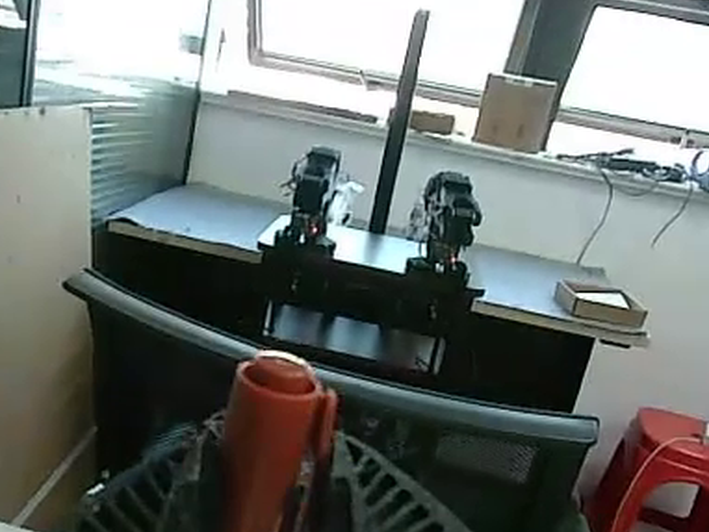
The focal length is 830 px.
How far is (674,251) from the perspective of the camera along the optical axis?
6.648ft

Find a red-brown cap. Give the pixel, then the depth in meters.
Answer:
[268, 473], 0.130 meters

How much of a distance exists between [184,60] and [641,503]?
144.3 centimetres

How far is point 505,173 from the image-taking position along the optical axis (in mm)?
2002

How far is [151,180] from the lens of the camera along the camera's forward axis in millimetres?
1763

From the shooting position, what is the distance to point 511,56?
200.5 cm

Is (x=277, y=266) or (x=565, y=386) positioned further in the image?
(x=565, y=386)

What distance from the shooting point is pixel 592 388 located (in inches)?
84.27

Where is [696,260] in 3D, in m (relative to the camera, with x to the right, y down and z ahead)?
(0.793, -0.010, 2.028)

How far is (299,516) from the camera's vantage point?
13.2 cm

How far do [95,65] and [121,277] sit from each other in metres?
0.417

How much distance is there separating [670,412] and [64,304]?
151.0cm

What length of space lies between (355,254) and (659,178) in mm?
955

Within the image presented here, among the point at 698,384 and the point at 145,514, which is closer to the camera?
the point at 145,514

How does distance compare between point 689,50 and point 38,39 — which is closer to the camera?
point 38,39

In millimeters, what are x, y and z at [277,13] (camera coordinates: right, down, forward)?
(-184, -595, 2020)

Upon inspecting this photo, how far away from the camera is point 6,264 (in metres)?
1.175

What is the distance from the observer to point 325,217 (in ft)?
4.214
